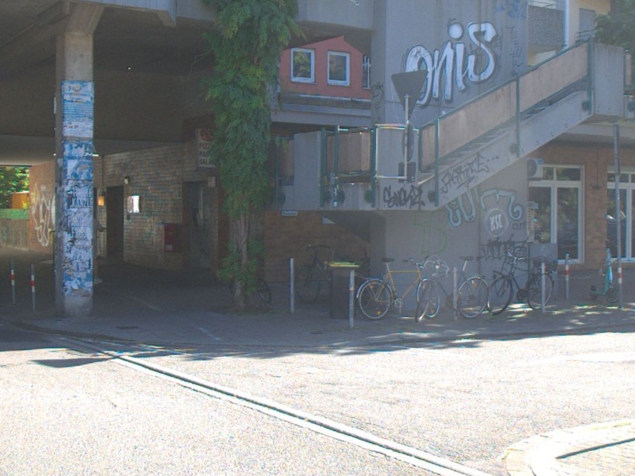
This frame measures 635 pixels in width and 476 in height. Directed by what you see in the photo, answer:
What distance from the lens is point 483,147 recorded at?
16765 mm

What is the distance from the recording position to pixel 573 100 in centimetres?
1790

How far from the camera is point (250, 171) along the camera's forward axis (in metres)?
17.0

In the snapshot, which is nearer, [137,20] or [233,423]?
[233,423]

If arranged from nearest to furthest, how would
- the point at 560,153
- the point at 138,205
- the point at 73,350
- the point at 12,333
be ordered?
the point at 73,350 < the point at 12,333 < the point at 560,153 < the point at 138,205

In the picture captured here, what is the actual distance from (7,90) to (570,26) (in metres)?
21.7

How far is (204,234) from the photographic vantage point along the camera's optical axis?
24.6 metres

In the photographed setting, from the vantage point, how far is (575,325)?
52.7 ft

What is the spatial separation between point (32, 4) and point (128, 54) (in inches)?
208

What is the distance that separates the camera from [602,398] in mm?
9192

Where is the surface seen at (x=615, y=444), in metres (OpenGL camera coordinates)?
(2.21, -1.46, -7.11)

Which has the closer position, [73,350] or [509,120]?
[73,350]

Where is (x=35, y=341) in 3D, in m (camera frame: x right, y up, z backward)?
(-4.20, -1.47, -14.36)

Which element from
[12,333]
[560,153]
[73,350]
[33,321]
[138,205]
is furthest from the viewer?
[138,205]

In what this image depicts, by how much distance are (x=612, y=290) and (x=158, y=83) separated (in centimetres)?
1248

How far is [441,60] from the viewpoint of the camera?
1812 centimetres

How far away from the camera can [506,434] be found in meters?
7.54

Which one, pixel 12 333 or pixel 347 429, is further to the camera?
pixel 12 333

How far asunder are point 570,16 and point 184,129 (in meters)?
17.6

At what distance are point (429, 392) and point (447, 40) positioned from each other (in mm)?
10103

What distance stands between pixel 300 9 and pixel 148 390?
9.04m

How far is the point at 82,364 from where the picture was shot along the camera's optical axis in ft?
38.8

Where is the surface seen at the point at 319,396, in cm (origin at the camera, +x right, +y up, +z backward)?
(2, -146, -929)
